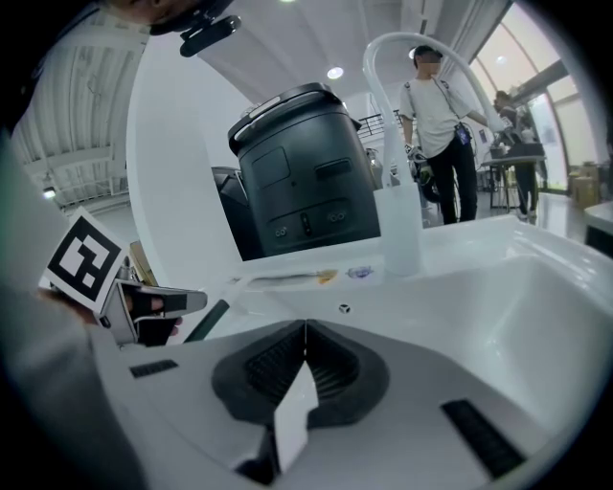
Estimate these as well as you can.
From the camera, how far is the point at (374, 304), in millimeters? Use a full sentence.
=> From the viewpoint of this photo, the point at (374, 304) is 177mm away.
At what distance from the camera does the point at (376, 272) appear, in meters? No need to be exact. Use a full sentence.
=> The camera sees the point at (376, 272) at a depth of 0.20m.
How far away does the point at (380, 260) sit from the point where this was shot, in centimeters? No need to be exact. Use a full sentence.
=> The range from the camera to the point at (380, 260) is 22cm.
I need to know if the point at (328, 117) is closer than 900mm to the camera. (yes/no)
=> Yes
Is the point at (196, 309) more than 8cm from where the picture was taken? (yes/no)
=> Yes
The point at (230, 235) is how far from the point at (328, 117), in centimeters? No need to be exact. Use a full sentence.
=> Measured point to point, the point at (328, 117) and the point at (230, 235) are 53cm apart.
